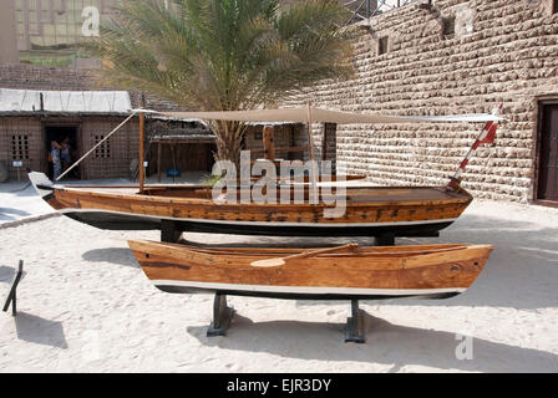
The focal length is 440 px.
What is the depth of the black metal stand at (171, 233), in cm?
592.2
